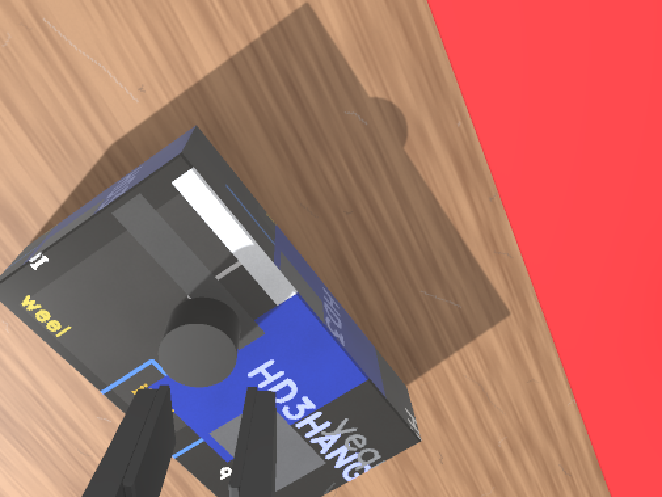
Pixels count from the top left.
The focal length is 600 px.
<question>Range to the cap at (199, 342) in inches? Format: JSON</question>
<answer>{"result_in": 8.2}</answer>
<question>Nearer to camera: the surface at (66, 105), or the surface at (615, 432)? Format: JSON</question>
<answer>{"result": "surface at (66, 105)"}</answer>
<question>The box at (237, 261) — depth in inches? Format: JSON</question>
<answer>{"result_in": 8.4}</answer>
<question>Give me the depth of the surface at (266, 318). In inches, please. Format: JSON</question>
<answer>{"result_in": 8.9}</answer>
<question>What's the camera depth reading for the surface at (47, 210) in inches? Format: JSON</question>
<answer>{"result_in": 9.5}</answer>
